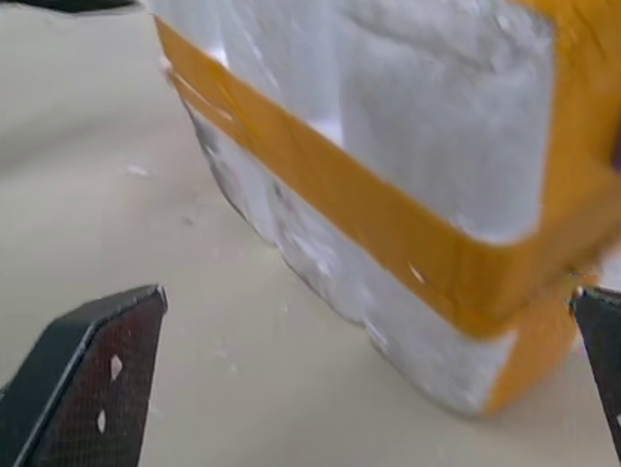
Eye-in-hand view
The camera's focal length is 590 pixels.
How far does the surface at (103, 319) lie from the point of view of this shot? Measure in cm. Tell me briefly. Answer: The camera is separated from the surface at (103, 319) by 7.7 cm.
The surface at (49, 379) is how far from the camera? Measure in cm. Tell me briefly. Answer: The estimated depth of the surface at (49, 379) from the camera is 6.4 cm.
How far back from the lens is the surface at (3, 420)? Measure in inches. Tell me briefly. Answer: From where the picture was taken, the surface at (3, 420) is about 2.3 in away.
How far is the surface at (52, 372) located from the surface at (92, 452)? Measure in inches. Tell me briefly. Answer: Straight-line distance, the surface at (52, 372) to the surface at (92, 452): 0.4 in.
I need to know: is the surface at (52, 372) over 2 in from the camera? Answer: yes
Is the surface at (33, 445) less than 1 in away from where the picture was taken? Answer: no
